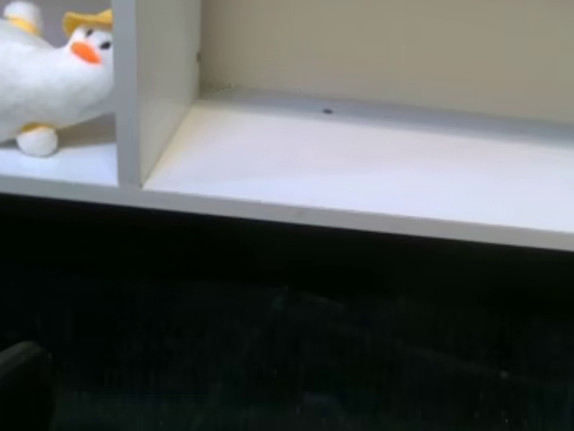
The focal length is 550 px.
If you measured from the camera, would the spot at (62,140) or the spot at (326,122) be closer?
The spot at (62,140)
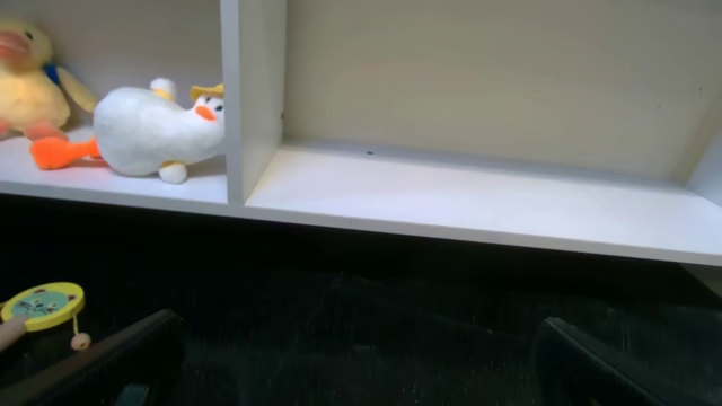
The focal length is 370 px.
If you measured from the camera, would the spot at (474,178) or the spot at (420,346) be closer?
The spot at (420,346)
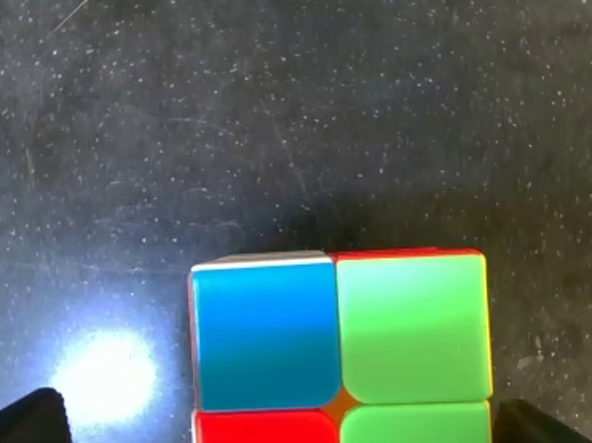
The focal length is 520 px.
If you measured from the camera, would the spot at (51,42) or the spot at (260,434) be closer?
The spot at (260,434)
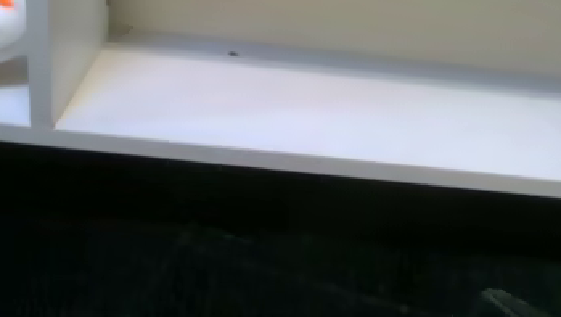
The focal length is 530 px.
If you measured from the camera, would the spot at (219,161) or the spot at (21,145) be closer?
The spot at (219,161)
